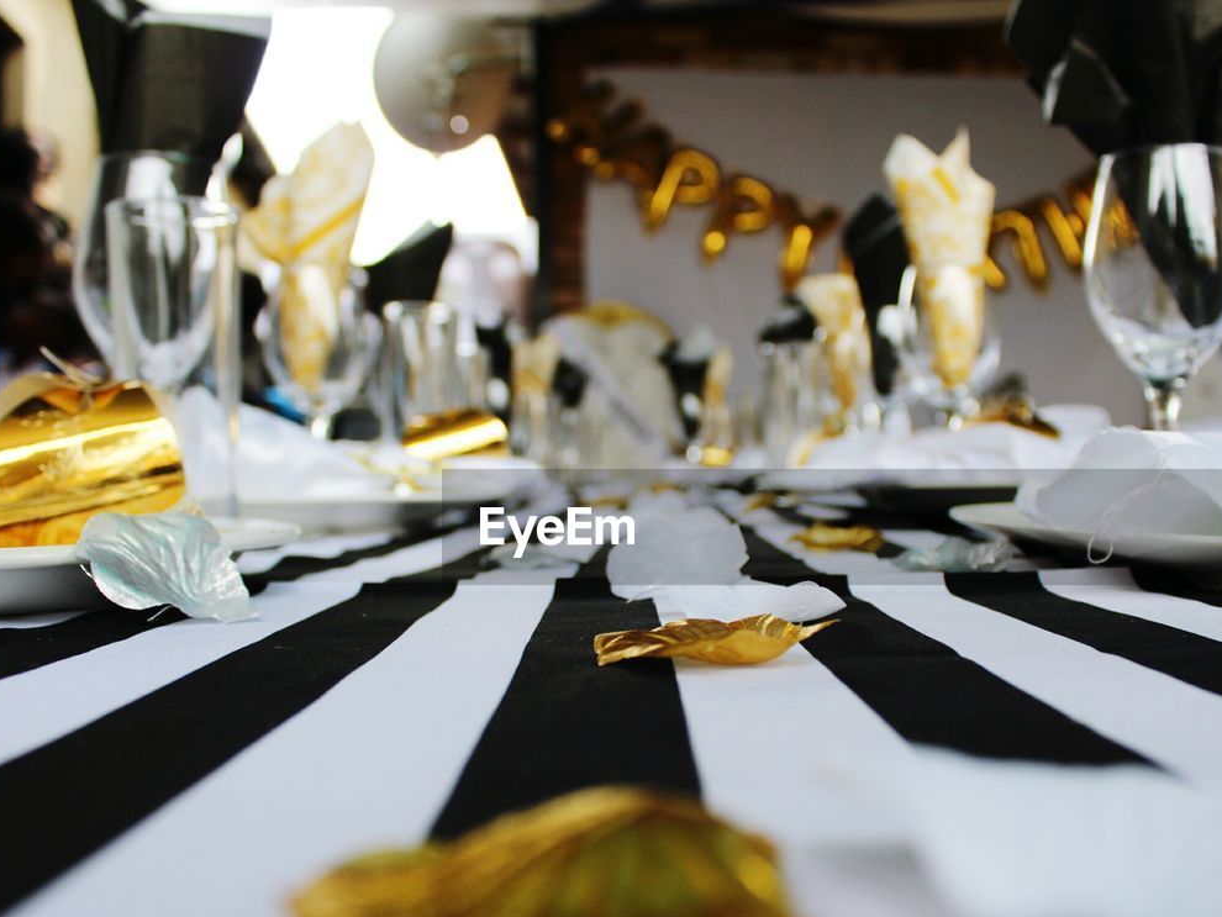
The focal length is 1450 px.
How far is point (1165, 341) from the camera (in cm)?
65.0
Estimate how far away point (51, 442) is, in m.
0.488
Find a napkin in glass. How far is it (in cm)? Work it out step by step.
Position in the image: (946, 246)
Edges: (915, 138), (962, 384)
Apparent size = √((962 − 915)² + (384 − 138)²) = 250 px
Physical size ≈ 18.4 cm
Distance from the camera = focal length × physical size / apparent size = 1450 × 18.4 / 250 = 106.7 cm
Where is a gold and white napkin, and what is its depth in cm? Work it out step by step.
Position in the image: (312, 241)
Edges: (294, 377), (328, 130)
Apparent size = √((328 − 294)² + (377 − 130)²) = 249 px
Physical size ≈ 16.4 cm
Distance from the camera = focal length × physical size / apparent size = 1450 × 16.4 / 249 = 95.5 cm
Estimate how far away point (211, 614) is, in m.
0.448
